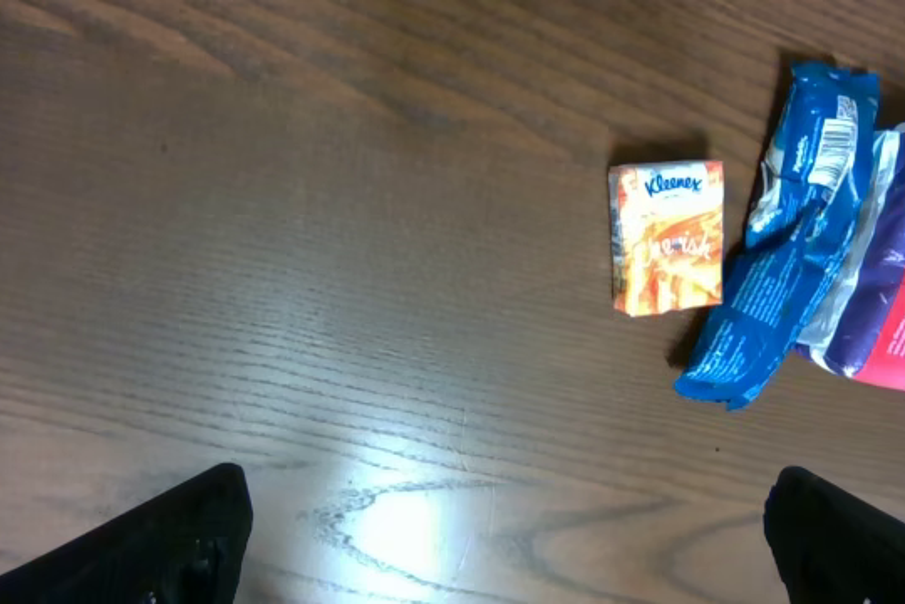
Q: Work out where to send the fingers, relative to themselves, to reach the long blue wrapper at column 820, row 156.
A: 15.7 centimeters to the right, 1.9 centimeters up and 20.3 centimeters forward
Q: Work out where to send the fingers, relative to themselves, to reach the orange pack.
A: 7.7 centimeters to the right, 0.4 centimeters up and 18.5 centimeters forward
